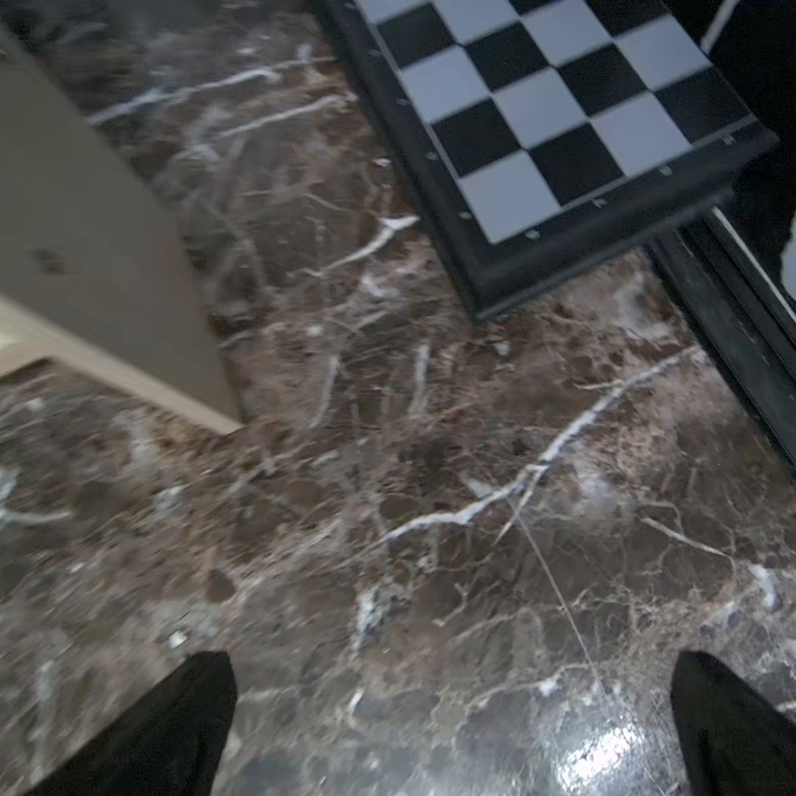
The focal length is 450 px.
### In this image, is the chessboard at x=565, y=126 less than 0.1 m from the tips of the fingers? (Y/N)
N

